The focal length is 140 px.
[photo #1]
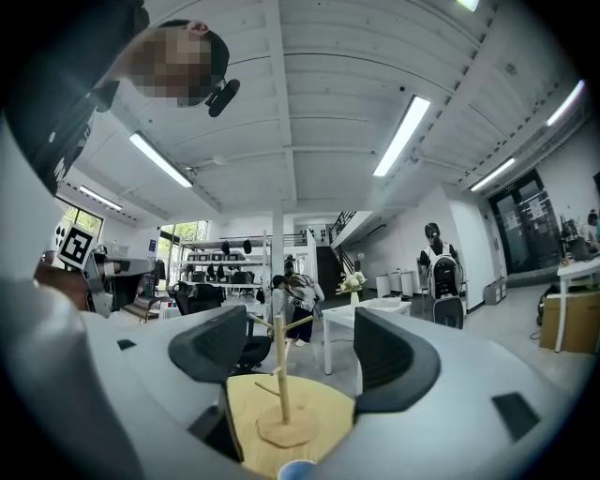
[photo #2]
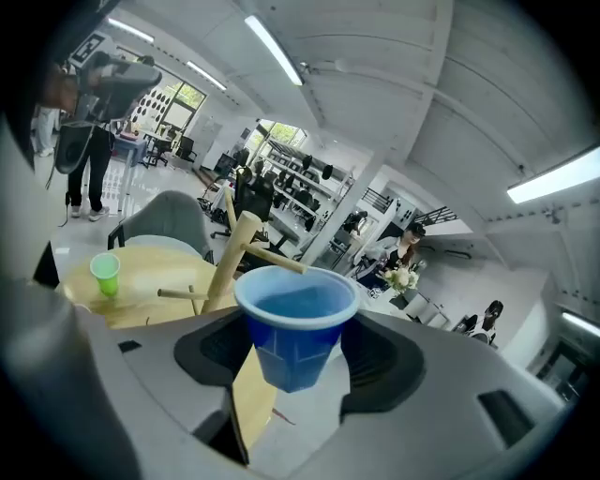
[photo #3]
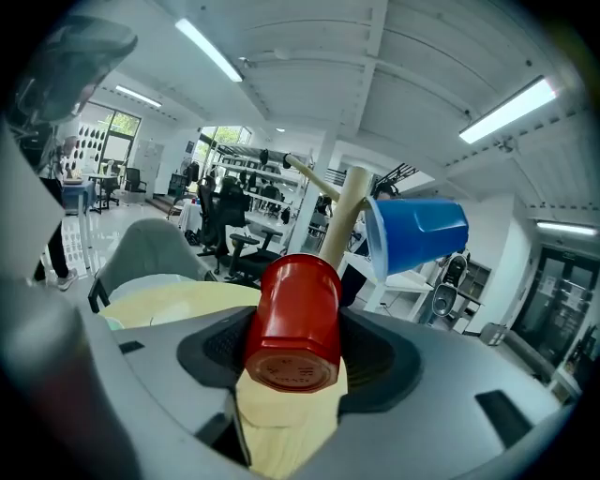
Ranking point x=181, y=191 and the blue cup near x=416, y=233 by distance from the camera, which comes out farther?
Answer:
Point x=181, y=191 is further away.
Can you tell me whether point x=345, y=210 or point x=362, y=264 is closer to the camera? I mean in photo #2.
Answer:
Point x=362, y=264 is nearer.
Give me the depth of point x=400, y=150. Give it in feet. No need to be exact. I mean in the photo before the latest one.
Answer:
7 ft, roughly.
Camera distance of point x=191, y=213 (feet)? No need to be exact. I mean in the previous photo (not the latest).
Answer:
It's roughly 2 ft from the lens.
